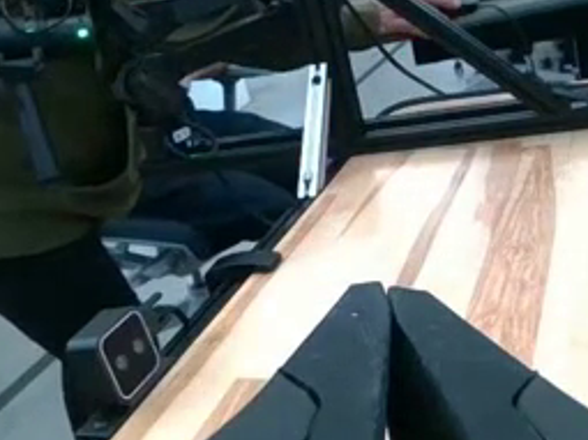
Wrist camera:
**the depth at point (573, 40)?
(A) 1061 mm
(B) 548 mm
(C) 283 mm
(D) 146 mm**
(A) 1061 mm

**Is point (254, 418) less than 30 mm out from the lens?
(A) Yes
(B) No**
(B) No

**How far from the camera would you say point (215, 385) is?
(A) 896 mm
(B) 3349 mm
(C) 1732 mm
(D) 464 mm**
(D) 464 mm

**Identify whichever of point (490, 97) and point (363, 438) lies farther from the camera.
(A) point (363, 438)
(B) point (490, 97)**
(B) point (490, 97)

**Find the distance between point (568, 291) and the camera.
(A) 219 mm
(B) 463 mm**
(B) 463 mm

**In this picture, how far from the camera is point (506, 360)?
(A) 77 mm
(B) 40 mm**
(A) 77 mm

